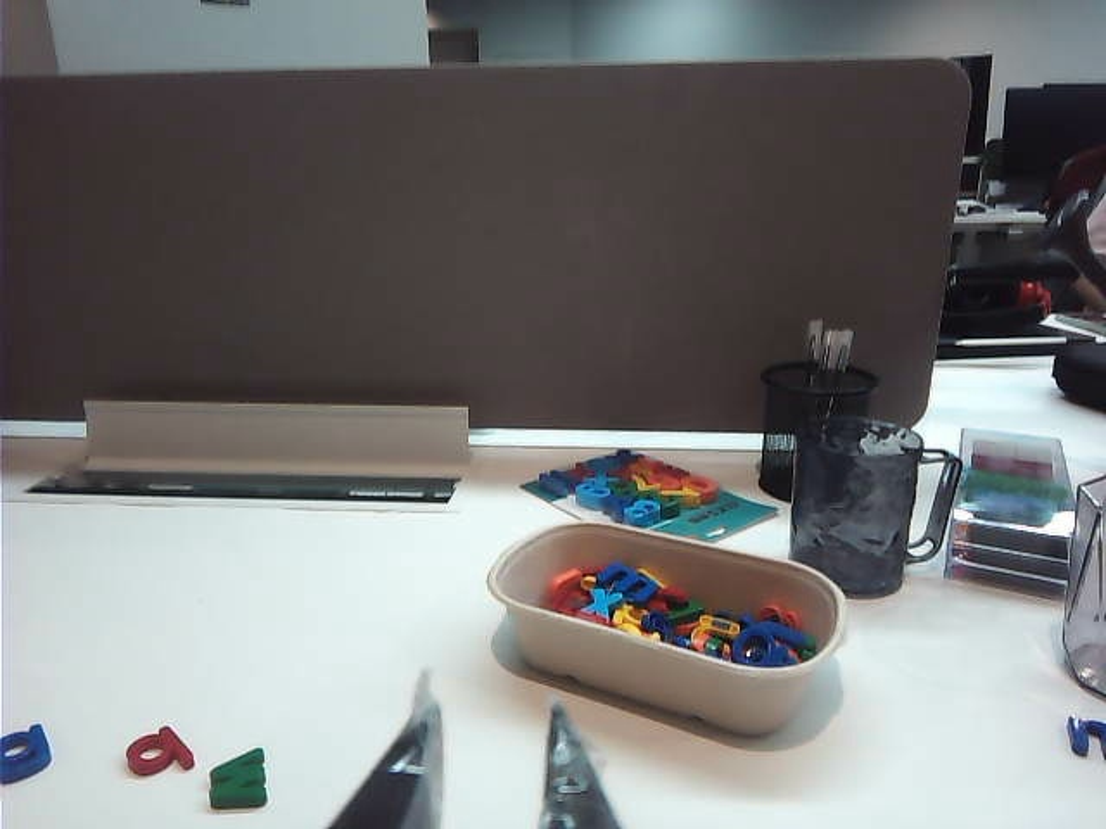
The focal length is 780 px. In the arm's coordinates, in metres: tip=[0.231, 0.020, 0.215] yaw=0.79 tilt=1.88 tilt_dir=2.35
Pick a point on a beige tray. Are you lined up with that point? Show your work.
Beige tray: pixel (666, 674)
Spot straight below the gripper: below the image
Error right in the image: about 0.050 m
Error up in the image: about 0.254 m
Image right, in the arm's axes = (cos(yaw), sin(yaw)) = (cos(0.79), sin(0.79)) = (0.704, 0.710)
Image up, in the arm's axes = (-sin(yaw), cos(yaw)) = (-0.710, 0.704)
Move = error right * image right + error up * image up = 0.050 * (0.704, 0.710) + 0.254 * (-0.710, 0.704) = (-0.145, 0.214) m
Goal = tip + move = (0.231, 0.020) + (-0.145, 0.214) = (0.086, 0.234) m
Distance to move = sqrt((-0.145)^2 + 0.214^2) = 0.258 m
Lined up (within 0.02 m)? 0.258 >= 0.02, so no
